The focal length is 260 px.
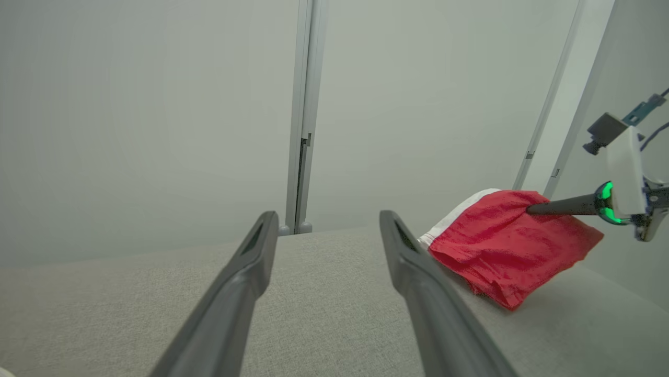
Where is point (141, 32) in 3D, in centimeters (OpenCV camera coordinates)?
(-34.1, -27.4, 43.9)

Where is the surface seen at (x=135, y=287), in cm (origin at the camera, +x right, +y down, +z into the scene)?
(-21.9, 11.2, 27.8)

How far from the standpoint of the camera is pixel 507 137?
981mm

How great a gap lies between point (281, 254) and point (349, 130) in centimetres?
44.4

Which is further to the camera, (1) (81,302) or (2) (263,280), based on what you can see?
(1) (81,302)

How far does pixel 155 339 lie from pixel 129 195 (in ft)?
1.361

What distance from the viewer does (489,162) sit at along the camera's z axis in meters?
0.992

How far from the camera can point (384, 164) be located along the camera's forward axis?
0.807 metres

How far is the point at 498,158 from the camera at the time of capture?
1004 millimetres

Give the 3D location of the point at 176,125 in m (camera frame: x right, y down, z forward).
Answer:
(-0.318, -0.123, 0.517)

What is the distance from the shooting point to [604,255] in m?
0.765

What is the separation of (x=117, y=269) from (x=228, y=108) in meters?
0.363

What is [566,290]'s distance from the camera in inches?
14.30

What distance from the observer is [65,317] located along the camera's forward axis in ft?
0.747

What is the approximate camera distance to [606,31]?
82.2 cm

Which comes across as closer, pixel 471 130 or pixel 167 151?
pixel 167 151

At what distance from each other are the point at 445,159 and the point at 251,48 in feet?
2.290

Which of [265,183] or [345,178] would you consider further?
[345,178]

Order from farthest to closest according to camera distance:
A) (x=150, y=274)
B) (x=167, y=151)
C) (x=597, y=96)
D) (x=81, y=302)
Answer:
(x=597, y=96) → (x=167, y=151) → (x=150, y=274) → (x=81, y=302)

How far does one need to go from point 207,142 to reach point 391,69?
51.0 centimetres

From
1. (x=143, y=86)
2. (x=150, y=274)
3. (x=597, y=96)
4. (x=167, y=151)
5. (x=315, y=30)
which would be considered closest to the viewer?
(x=150, y=274)

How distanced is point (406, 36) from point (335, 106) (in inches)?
10.84

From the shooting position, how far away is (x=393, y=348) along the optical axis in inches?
9.36
